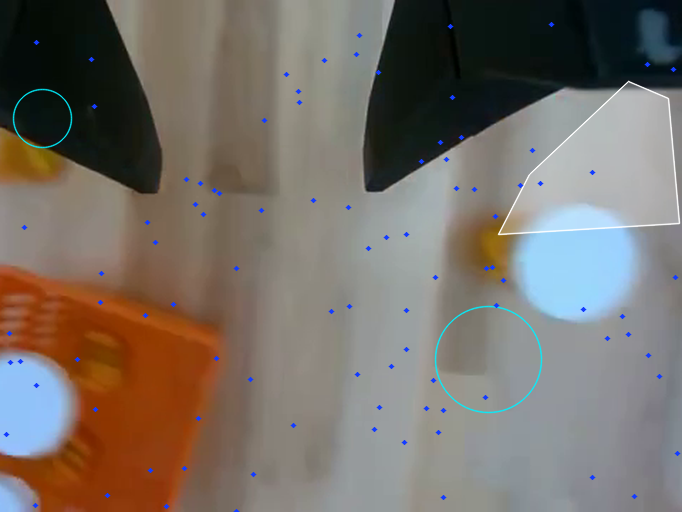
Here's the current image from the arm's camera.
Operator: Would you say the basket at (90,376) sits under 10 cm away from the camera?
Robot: No
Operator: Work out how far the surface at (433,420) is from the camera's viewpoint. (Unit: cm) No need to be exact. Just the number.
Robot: 26
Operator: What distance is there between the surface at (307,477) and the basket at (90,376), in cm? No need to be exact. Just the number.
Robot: 14
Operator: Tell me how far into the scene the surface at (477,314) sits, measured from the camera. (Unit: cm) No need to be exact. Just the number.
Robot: 25
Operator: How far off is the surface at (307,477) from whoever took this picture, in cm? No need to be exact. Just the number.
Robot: 26
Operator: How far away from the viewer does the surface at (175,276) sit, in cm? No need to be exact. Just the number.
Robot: 25
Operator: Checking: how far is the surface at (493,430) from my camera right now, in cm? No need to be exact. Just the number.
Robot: 26
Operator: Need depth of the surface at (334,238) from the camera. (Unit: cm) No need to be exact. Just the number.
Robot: 25
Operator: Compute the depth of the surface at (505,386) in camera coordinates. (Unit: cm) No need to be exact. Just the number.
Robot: 25
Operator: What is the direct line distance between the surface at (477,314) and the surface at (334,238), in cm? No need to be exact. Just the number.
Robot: 9
